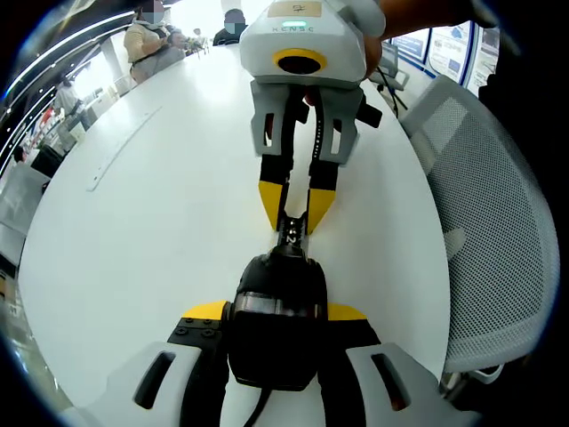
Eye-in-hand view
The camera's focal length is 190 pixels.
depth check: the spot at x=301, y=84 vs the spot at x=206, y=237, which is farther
The spot at x=206, y=237
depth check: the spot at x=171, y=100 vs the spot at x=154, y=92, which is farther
The spot at x=154, y=92
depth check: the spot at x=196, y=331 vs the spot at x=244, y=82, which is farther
The spot at x=244, y=82
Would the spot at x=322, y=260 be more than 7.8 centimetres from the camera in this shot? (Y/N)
Y
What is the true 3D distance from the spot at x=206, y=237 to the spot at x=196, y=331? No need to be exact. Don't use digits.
Twelve centimetres
